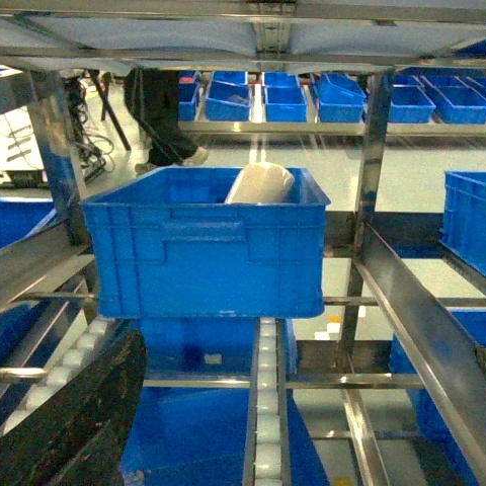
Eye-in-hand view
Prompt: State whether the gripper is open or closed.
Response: The gripper looks open, with dark fingers far apart at the left and right edges.

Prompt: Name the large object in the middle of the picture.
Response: It is a blue plastic crate.

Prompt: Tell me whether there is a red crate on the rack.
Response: No, there isn't.

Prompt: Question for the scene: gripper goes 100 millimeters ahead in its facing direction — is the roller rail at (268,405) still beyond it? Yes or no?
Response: yes

